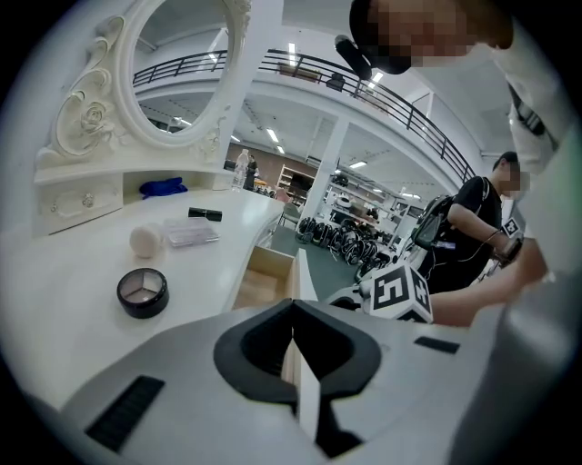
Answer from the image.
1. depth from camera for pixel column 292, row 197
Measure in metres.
4.91 m.
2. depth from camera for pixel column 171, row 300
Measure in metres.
0.10 m.
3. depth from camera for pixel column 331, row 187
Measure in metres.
2.71 m.
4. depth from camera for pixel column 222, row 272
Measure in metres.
0.17 m.
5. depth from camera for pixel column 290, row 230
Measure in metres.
2.85 m.
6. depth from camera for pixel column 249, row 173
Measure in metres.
4.51 m.
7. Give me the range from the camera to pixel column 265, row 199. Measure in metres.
0.73 m.
